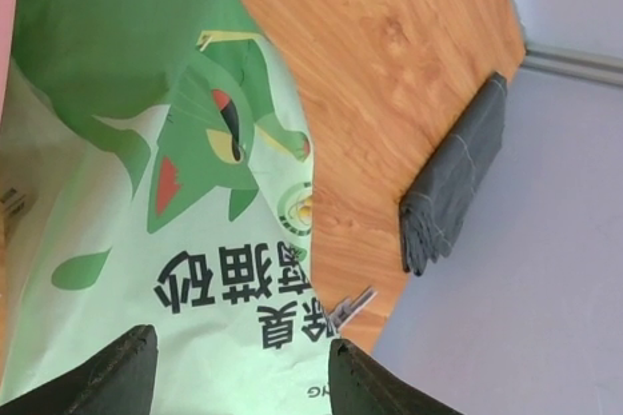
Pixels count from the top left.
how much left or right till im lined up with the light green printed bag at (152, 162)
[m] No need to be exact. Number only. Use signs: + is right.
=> -0.04
